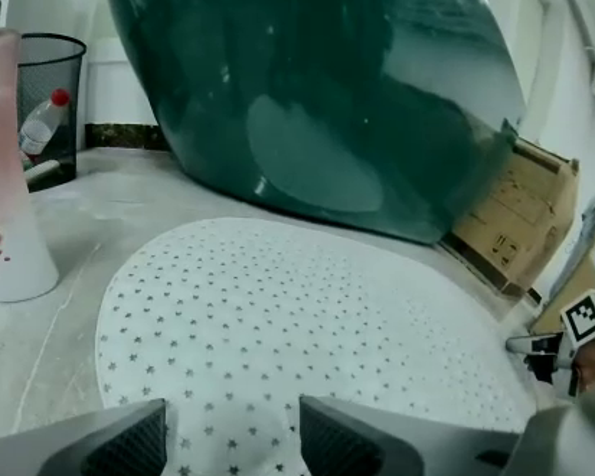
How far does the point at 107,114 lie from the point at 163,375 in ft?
3.324

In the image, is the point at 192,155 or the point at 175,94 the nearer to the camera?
the point at 175,94

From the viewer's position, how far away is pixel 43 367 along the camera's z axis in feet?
0.180

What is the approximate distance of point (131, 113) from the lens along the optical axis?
65.4 centimetres

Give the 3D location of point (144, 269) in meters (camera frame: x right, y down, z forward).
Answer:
(-0.137, 0.023, 0.165)

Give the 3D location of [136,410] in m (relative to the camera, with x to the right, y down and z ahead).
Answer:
(-0.071, 0.078, 0.061)

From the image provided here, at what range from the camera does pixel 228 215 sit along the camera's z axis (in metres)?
0.338

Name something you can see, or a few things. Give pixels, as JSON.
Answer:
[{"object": "black mesh bin", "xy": [56, 106]}, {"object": "dark green tub", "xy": [323, 65]}]

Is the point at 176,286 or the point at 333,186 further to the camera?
the point at 333,186

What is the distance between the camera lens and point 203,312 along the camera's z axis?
0.149 metres

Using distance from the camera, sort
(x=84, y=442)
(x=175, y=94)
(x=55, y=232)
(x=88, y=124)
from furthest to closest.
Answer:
1. (x=88, y=124)
2. (x=175, y=94)
3. (x=55, y=232)
4. (x=84, y=442)

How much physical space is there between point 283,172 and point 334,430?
0.368 metres

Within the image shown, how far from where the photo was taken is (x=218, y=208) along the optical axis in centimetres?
35.3

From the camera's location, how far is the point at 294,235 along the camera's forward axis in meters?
0.348

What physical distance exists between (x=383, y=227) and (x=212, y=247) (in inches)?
17.58

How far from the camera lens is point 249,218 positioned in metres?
0.346

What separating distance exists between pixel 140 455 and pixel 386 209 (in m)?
0.562

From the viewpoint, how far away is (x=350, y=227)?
0.522m
